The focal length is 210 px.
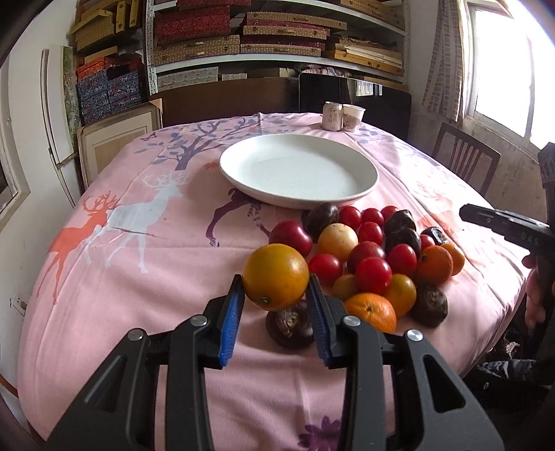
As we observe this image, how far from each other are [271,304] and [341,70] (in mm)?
1732

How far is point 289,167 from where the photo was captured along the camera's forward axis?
0.367 m

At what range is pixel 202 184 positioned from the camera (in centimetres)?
32.7

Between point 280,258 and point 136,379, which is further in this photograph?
point 280,258

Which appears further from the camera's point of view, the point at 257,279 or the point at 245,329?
the point at 245,329

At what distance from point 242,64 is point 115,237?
141.5 cm

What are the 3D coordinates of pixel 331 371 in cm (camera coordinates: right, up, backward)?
(4.0, -9.9, -12.0)

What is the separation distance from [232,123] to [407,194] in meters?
0.561

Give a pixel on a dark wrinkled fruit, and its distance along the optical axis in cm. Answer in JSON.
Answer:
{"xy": [290, 328], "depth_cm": 13.9}

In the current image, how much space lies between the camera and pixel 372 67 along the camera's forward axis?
1114 mm

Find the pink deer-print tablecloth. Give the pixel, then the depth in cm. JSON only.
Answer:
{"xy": [139, 278], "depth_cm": 18.1}

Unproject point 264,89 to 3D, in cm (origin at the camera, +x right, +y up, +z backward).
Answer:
(-6.6, 87.1, -113.3)

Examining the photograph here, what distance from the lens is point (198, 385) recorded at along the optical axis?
44 mm

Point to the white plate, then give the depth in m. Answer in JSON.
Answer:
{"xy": [298, 201], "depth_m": 0.238}

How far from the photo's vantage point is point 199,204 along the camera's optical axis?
28.6 centimetres

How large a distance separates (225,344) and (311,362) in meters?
0.089

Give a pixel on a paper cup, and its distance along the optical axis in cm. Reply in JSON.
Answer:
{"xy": [353, 117], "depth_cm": 57.1}

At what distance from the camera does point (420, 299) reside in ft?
0.481

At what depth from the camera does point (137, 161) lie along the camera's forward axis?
0.417 meters

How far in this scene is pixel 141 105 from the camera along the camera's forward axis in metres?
0.966

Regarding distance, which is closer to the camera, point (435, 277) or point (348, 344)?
point (348, 344)

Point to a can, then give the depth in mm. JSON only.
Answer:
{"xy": [332, 116], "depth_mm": 576}
